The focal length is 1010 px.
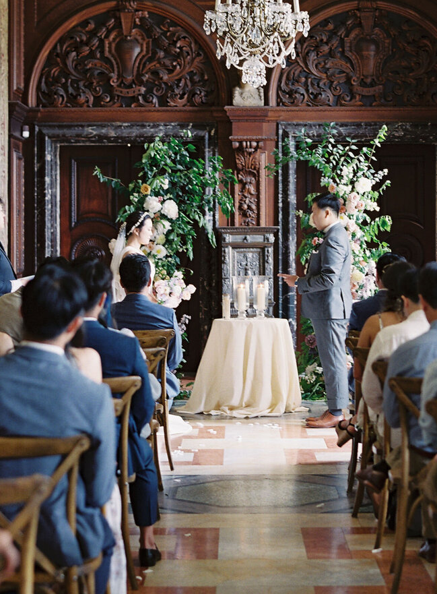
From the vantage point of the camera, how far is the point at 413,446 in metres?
4.35

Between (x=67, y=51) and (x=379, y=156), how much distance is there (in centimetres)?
348

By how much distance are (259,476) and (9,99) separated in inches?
210

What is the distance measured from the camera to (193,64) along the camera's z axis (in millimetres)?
10408

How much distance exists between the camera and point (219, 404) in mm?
8524

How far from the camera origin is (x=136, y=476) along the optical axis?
15.3 ft

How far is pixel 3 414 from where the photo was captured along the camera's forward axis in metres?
2.97

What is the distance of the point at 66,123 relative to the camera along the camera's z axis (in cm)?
1040

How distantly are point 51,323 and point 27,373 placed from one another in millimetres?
164

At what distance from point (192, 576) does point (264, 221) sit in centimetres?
621

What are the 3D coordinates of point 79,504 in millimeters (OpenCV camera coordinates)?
(-423, 628, 3121)

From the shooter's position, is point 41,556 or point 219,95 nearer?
point 41,556

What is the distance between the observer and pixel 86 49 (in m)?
10.4

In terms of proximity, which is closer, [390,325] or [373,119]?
[390,325]

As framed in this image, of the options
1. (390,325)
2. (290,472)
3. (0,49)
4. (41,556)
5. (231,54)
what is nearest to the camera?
(41,556)

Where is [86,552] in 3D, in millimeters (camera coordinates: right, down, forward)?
(-400, 772, 3128)

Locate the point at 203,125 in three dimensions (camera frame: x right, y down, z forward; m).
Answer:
(-0.16, -1.79, 10.48)

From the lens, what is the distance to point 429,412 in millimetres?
3301

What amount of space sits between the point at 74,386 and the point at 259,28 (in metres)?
5.49

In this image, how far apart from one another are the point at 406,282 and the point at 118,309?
1942 mm

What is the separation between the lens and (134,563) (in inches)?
185

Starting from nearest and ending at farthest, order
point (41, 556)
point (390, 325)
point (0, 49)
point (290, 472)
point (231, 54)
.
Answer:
point (41, 556) → point (390, 325) → point (290, 472) → point (231, 54) → point (0, 49)

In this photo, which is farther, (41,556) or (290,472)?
(290,472)
